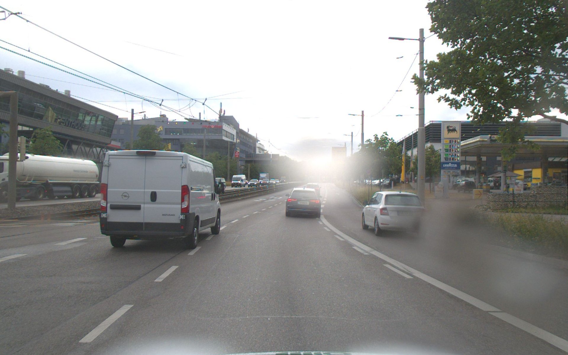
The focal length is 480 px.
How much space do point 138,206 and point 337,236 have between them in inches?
301

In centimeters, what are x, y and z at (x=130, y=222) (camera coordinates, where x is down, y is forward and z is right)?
(98, 1018, -337)

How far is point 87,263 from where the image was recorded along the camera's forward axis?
9.58 metres

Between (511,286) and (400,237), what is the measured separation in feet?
26.5

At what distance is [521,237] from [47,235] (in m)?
13.8

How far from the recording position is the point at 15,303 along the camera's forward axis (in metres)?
6.23

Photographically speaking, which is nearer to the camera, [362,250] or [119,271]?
[119,271]

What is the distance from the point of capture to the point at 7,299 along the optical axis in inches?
249

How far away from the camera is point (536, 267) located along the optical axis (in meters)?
10.3

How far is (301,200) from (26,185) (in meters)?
24.0

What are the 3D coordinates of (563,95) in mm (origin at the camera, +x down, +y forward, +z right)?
(-2229, 14174, 8158)

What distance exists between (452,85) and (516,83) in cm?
270

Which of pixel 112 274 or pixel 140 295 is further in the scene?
pixel 112 274

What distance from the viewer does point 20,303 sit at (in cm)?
626

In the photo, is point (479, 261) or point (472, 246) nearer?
point (479, 261)

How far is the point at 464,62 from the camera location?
1262 cm

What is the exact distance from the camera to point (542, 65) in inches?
490

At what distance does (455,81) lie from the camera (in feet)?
43.0

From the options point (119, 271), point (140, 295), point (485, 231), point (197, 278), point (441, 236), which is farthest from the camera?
point (441, 236)

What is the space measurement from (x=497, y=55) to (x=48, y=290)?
11313 mm

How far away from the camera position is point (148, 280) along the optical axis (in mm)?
7900

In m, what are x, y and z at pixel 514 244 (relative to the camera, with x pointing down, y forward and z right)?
(1.78, 12.73, 6.01)

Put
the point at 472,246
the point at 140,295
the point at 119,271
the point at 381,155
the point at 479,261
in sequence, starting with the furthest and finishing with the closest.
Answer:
the point at 381,155
the point at 472,246
the point at 479,261
the point at 119,271
the point at 140,295
